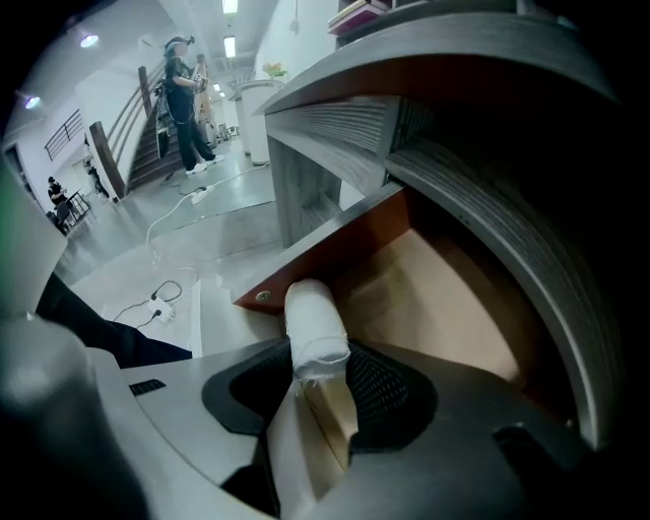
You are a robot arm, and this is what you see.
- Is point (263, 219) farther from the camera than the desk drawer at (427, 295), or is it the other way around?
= point (263, 219)
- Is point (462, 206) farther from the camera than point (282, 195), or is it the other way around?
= point (282, 195)
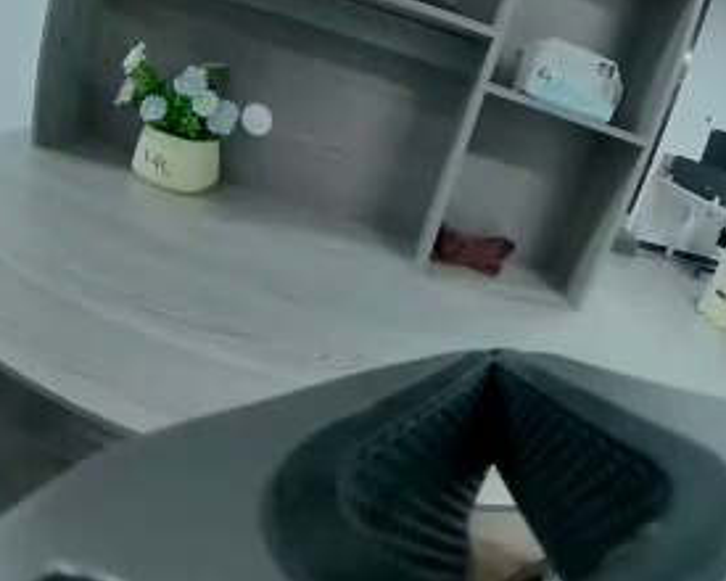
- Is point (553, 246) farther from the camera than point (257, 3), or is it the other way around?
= point (553, 246)
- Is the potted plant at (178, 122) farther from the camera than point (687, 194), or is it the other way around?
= point (687, 194)
